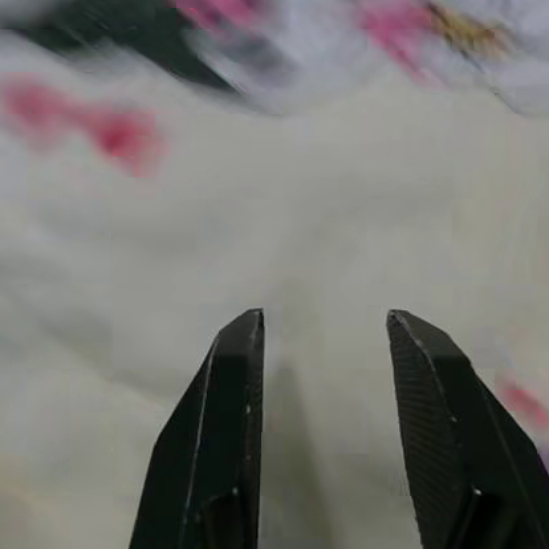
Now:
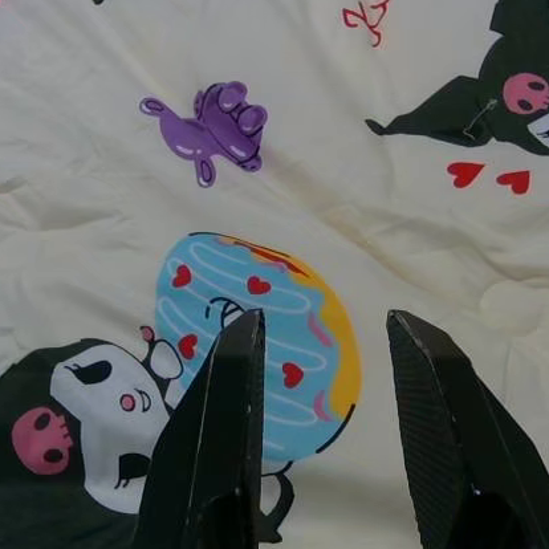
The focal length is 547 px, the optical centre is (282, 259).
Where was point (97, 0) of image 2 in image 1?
out of view
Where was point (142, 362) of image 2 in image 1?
out of view
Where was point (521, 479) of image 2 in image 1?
on the gripper
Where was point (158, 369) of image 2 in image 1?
out of view
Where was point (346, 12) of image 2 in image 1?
out of view
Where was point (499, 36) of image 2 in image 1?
out of view
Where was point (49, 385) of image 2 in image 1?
out of view
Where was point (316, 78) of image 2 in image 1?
out of view
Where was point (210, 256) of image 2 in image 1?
out of view
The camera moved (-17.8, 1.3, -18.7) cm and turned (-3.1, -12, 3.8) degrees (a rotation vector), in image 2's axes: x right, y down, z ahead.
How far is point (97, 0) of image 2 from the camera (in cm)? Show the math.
Match in image 1: out of view, so can't triangulate
Estimated depth: about 49.2 cm
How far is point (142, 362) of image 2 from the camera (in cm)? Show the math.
Match in image 1: out of view, so can't triangulate
Estimated depth: about 32.3 cm
